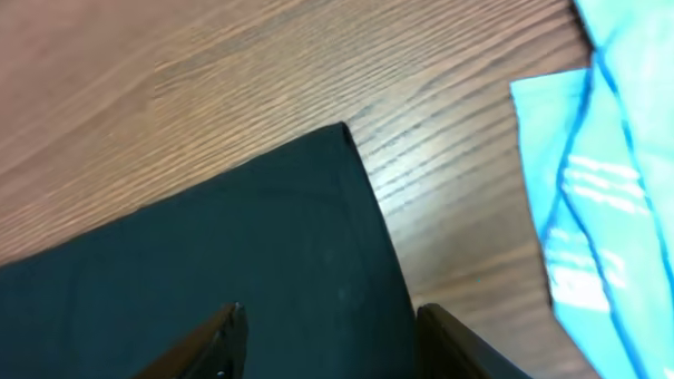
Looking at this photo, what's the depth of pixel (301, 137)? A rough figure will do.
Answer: 24 centimeters
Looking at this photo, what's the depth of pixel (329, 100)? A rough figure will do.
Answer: 24 centimeters
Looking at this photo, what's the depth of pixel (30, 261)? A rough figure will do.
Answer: 29 centimeters
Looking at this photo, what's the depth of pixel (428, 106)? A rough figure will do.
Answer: 23 centimeters
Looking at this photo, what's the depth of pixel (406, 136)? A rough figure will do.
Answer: 23 centimeters
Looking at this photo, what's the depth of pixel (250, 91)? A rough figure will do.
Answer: 26 centimeters
